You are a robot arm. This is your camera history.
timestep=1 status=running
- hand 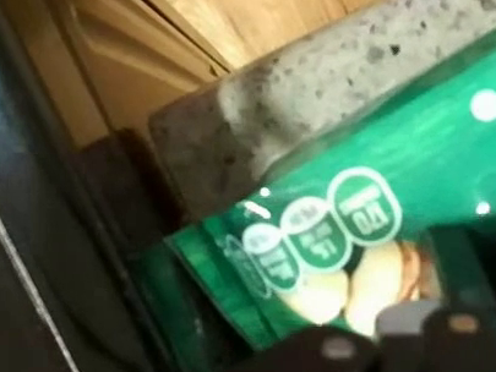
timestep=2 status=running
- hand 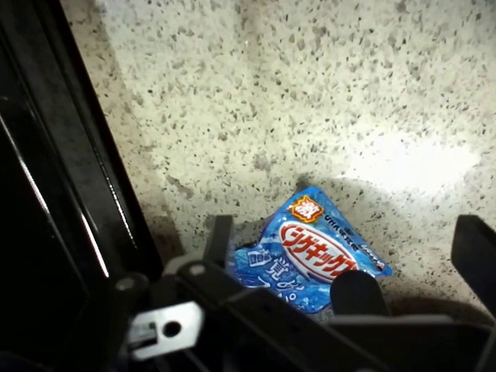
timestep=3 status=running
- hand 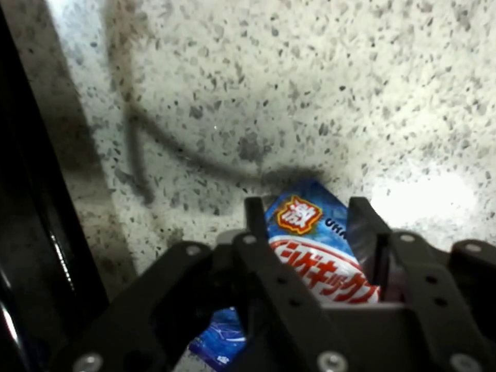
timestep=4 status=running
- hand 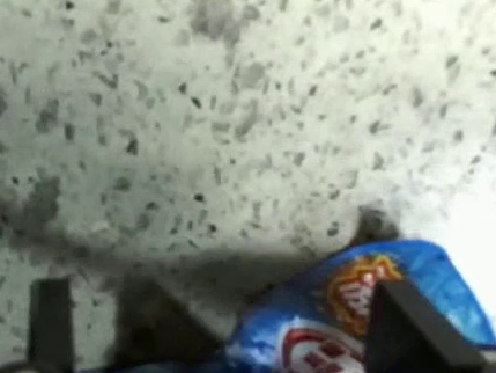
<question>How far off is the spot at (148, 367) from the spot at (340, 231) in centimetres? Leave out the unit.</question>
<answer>5.7</answer>
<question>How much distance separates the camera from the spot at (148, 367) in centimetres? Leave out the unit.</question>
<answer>20.3</answer>
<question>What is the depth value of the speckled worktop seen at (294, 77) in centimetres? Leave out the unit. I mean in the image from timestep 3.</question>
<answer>17.1</answer>
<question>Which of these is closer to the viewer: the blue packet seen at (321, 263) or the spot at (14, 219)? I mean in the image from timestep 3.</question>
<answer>spot at (14, 219)</answer>
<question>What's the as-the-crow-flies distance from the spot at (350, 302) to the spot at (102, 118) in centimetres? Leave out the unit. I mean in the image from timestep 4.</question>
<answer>7.2</answer>
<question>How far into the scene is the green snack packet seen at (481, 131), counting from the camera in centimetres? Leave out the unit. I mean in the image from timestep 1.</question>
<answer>16.2</answer>
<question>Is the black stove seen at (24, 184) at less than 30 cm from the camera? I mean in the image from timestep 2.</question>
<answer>Yes.</answer>
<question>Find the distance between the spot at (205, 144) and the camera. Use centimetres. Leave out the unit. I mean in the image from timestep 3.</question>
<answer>17.6</answer>
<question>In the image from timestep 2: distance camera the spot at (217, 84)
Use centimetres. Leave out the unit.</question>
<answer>24.8</answer>
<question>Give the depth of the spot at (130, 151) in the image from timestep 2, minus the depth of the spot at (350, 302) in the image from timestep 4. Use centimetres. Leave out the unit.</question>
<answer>6.0</answer>
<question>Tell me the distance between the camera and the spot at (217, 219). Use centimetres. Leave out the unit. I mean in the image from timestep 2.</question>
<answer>14.9</answer>
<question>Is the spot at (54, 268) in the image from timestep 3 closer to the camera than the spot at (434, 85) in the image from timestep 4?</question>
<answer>Yes.</answer>
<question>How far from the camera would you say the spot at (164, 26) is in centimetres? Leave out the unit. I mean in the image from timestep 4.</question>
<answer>19.3</answer>
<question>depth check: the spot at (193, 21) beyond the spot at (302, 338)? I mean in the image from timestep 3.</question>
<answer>Yes.</answer>
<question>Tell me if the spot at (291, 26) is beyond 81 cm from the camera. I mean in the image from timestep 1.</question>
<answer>Yes.</answer>
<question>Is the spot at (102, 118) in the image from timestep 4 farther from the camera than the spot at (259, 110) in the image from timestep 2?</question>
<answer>No.</answer>
